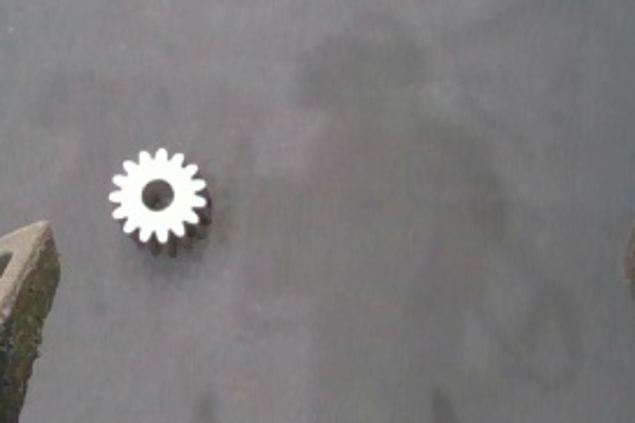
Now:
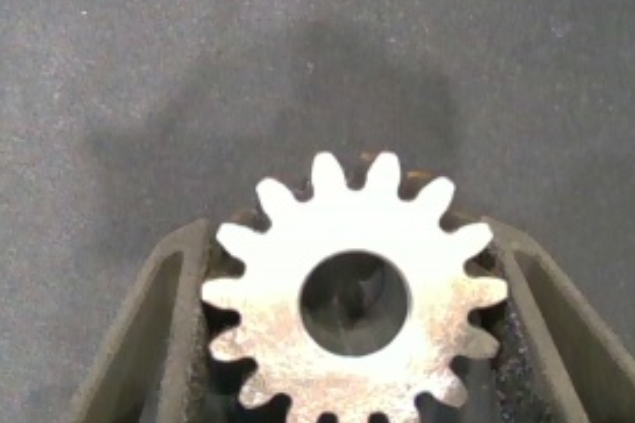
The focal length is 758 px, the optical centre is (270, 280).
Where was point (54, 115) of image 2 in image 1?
[70, 165]
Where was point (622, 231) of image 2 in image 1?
[272, 184]
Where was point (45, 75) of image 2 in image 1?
[67, 153]
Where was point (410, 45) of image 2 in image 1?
[190, 131]
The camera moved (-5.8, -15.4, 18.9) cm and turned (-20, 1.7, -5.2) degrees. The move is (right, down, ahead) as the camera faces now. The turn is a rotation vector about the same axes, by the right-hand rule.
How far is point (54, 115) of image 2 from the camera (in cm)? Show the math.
Match in image 1: (70, 165)
Lens distortion: small
Without the rotation = (70, 165) rotated by (20, -1.7, 5.2) degrees = (43, -159)
Disparity in y = -159 - 115 = -274 px
Pixels from centre = -159 - 280 = -439 px
Depth = (focal length × move down - pixels from centre × move ahead) / disparity = (758 × (-15.4) - (-439) × 18.9) / (-274) = (-11673.2 - (-8297.1)) / (-274) = -3376.1 / (-274) = 12.3 cm
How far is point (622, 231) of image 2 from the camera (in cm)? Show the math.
Match in image 1: (272, 184)
Lens distortion: small
Without the rotation = (272, 184) rotated by (20, -1.7, 5.2) degrees = (271, -110)
Disparity in x = 271 - 622 = -351 px
Pixels from centre = 271 - 270 = 1 px
Depth = (focal length × move right - pixels from centre × move ahead) / disparity = (758 × (-5.8) - 1 × 18.9) / (-351) = (-4396.4 - 18.9) / (-351) = -4415.3 / (-351) = 12.6 cm
